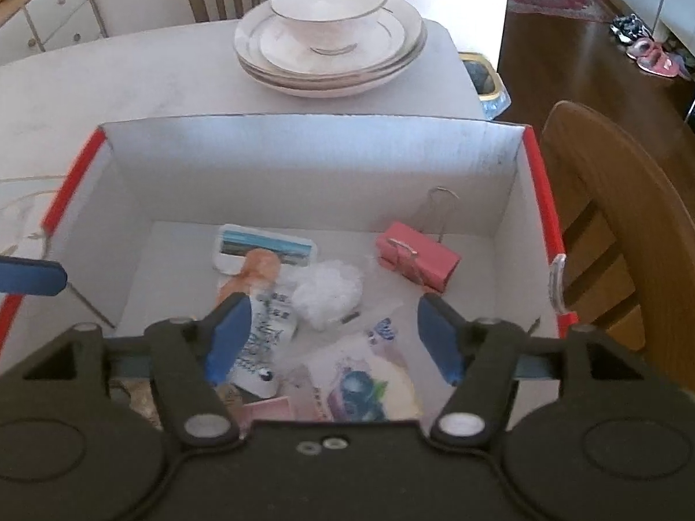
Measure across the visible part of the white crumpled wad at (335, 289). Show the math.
Actual size ≈ 4.9 cm
Opposite edges: (291, 307), (362, 279)
Apparent size = sqrt((362 - 291)^2 + (307 - 279)^2) = 76 px
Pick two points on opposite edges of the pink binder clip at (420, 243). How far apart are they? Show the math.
Actual size ≈ 6.4 cm
Opposite edges: (404, 276), (448, 190)
Apparent size = sqrt((448 - 404)^2 + (276 - 190)^2) = 97 px
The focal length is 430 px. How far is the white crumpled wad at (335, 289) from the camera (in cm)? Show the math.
Distance from the camera = focal length * actual size / apparent size = 430 * 4.9 / 76 = 27.7 cm
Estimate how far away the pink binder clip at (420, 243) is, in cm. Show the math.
Distance from the camera = focal length * actual size / apparent size = 430 * 6.4 / 97 = 28.4 cm
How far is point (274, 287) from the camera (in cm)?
28.7
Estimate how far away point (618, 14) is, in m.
2.07
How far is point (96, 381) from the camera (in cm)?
6.4
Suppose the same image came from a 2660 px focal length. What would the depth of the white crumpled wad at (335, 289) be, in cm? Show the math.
Distance from the camera = focal length * actual size / apparent size = 2660 * 4.9 / 76 = 171.5 cm
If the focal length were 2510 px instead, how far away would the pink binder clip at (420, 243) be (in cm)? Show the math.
Distance from the camera = focal length * actual size / apparent size = 2510 * 6.4 / 97 = 165.6 cm
